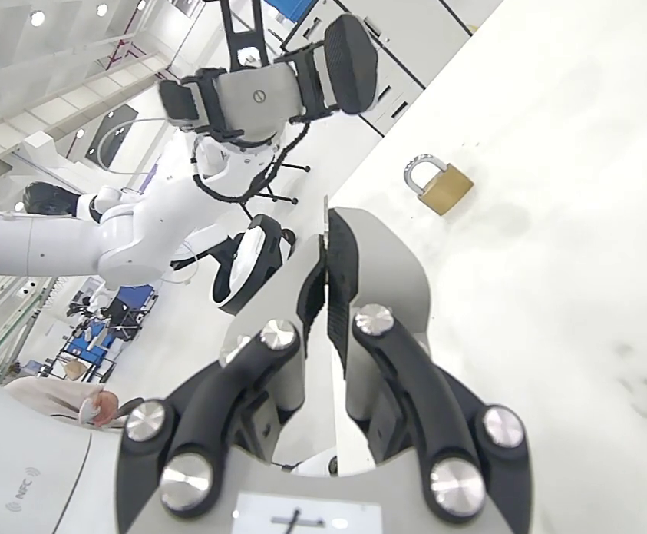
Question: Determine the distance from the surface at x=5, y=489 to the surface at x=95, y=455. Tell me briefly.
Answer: ~8.3 cm

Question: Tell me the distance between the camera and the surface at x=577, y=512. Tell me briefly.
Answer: 17.1 cm from the camera.

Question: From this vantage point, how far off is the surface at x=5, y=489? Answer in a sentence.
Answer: It's about 31.1 cm away.

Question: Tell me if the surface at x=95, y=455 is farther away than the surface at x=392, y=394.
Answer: yes

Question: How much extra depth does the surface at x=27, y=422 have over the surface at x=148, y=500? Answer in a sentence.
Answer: It's 31.0 cm deeper.

